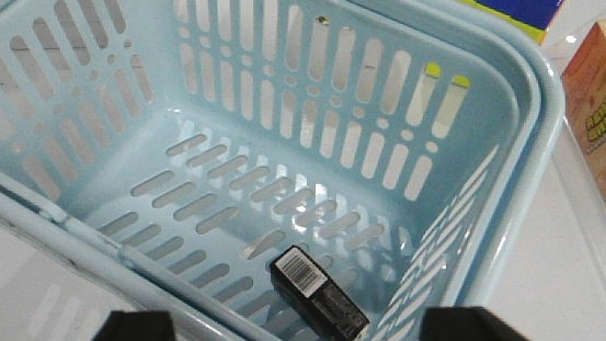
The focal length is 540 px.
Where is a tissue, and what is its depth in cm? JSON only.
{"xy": [319, 296], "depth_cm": 34.8}
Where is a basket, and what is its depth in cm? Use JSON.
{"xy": [487, 283], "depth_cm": 22.2}
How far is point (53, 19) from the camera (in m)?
0.34
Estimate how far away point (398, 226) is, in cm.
43.6
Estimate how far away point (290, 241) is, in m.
0.43
